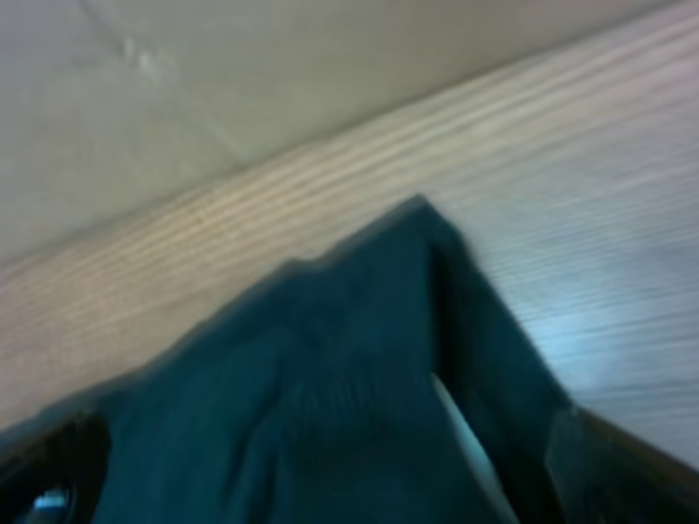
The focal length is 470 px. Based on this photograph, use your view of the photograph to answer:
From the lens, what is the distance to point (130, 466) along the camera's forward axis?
26.8 centimetres

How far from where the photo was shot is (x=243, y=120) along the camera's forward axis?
0.899ft

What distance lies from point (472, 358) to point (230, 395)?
0.130 m

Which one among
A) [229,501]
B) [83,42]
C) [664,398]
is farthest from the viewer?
[229,501]

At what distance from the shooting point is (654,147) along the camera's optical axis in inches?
8.42

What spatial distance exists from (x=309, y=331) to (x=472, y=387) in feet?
0.287

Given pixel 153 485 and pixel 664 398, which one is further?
pixel 153 485

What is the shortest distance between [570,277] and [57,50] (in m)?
0.257

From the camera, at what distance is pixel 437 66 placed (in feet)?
0.838

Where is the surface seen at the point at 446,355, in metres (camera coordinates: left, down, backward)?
(-0.045, 0.043, -0.221)

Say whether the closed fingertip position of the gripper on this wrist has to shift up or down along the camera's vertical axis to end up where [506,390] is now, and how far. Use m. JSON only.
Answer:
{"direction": "down", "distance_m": 0.021}

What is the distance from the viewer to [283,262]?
0.273m

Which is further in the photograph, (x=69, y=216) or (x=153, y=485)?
(x=69, y=216)

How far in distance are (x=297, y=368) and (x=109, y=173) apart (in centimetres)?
17.8

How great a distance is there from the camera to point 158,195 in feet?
1.065

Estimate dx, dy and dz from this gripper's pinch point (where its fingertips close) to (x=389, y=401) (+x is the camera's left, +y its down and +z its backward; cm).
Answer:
(-2.3, 3.2, -13.1)

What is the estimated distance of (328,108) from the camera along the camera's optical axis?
0.273 m

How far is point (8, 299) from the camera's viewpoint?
0.366 meters

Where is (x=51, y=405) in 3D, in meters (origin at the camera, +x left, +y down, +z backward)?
(0.203, 0.098, -0.311)

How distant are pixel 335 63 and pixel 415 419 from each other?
0.182m

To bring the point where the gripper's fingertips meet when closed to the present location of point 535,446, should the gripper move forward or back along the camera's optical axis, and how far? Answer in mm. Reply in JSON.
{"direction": "forward", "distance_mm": 102}

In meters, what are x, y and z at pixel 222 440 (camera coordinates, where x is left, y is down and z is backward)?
(0.068, 0.095, -0.249)

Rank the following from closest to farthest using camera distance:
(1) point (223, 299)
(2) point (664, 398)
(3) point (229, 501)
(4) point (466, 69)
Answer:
(2) point (664, 398) < (3) point (229, 501) < (4) point (466, 69) < (1) point (223, 299)

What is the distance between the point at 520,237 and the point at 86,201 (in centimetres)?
28.3

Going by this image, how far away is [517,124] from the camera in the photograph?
242 mm

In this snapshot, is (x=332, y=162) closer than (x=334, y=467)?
No

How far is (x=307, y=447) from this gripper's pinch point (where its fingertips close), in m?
0.152
